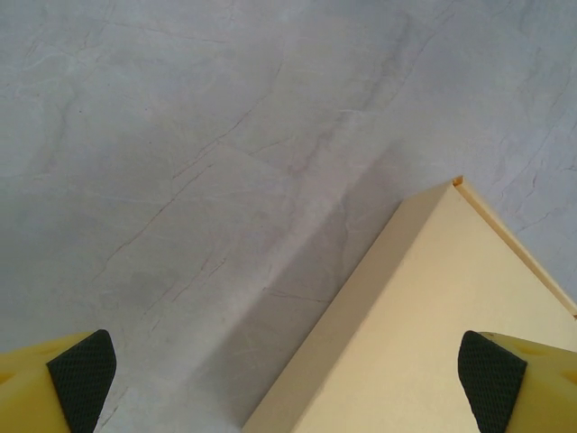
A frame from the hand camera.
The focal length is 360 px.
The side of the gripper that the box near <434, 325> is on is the right.
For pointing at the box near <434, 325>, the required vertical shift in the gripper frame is down.
